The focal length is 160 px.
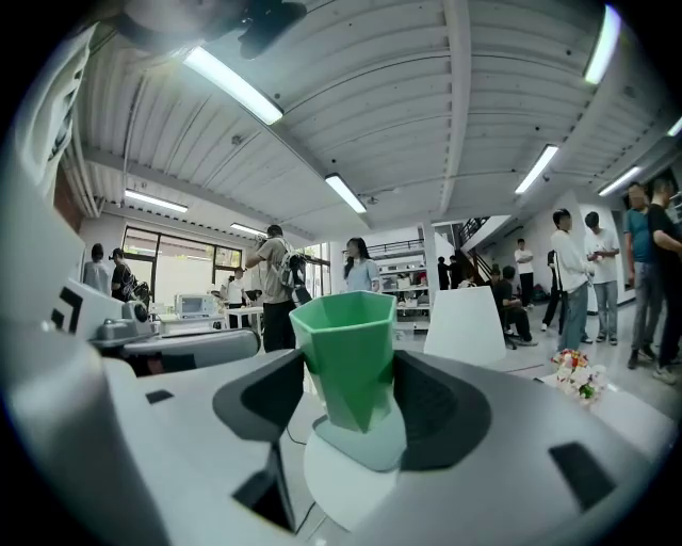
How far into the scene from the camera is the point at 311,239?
5.252 m

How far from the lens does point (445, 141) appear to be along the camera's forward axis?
5.563 ft

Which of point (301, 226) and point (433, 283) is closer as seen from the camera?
point (433, 283)

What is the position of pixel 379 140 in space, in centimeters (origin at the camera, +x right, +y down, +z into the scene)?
(49.7, -179.7, 182.2)

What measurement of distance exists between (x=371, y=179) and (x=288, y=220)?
238.3 centimetres

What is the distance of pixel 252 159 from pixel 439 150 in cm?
283.9

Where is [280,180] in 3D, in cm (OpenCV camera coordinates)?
(-111.6, -161.4, 254.2)

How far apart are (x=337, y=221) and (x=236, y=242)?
11.350 ft

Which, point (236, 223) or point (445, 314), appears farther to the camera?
point (236, 223)

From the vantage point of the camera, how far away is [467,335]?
0.327 meters

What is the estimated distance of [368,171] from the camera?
8.084 ft

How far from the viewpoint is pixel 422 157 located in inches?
81.72

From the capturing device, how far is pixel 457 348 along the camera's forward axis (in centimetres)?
32.9

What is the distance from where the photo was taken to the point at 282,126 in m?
1.497

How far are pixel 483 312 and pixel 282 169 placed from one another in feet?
9.649

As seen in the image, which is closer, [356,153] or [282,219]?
[356,153]

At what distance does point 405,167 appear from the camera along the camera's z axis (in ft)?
7.732

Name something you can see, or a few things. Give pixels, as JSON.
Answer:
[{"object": "tray", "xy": [357, 440]}, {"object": "cup", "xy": [352, 357]}]
